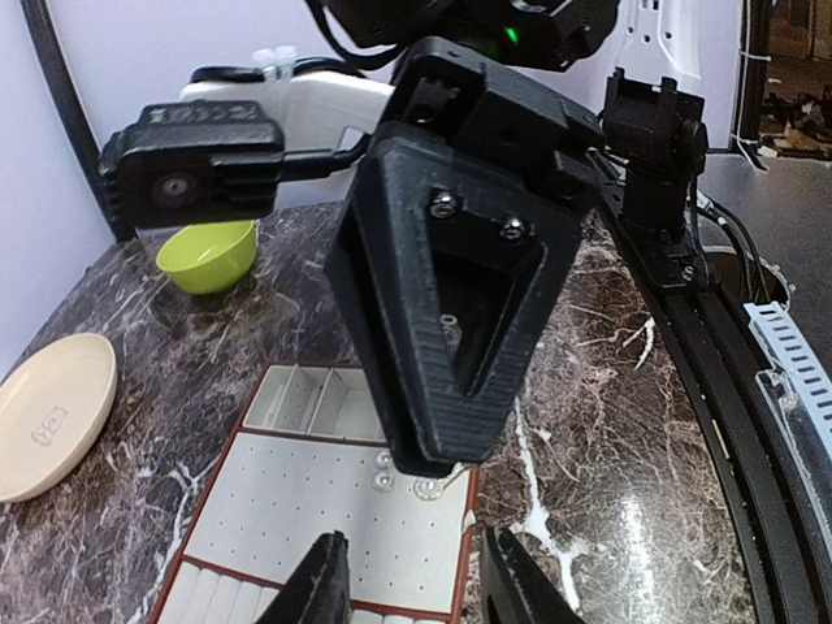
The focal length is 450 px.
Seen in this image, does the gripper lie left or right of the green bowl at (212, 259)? right
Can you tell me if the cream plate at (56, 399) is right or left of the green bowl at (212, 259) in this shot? left
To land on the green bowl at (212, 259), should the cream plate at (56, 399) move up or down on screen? up
